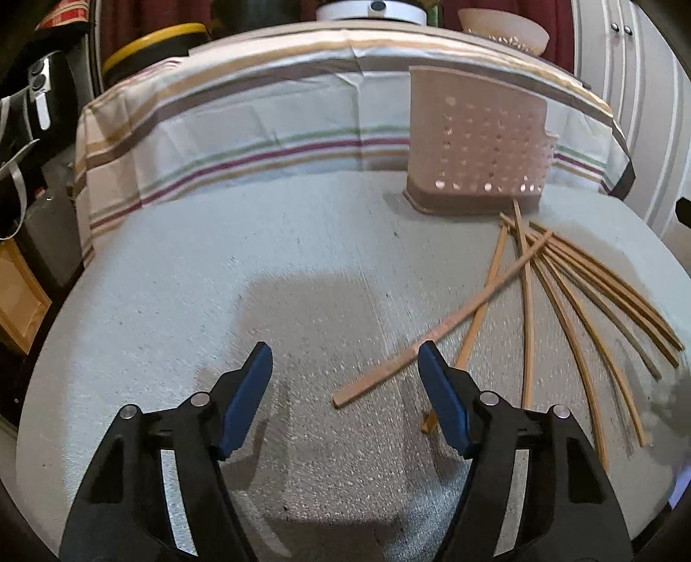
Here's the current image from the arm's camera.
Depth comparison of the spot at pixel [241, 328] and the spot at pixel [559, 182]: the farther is the spot at pixel [559, 182].
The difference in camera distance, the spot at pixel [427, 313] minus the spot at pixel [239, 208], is -11.1 centimeters.
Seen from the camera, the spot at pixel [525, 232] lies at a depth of 22.4 centimeters.
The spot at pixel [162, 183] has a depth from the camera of 37.6 centimeters.
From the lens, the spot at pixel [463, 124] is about 19.2 centimeters away.
